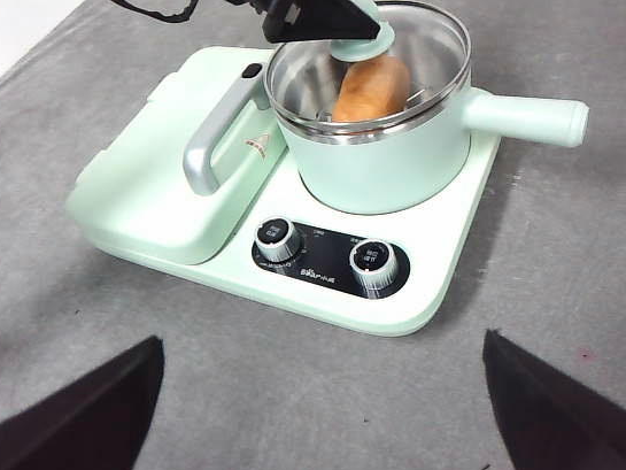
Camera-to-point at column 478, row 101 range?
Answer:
approx. 377 millimetres
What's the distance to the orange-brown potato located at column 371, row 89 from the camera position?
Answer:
approx. 391 millimetres
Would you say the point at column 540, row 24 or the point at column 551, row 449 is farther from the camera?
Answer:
the point at column 540, row 24
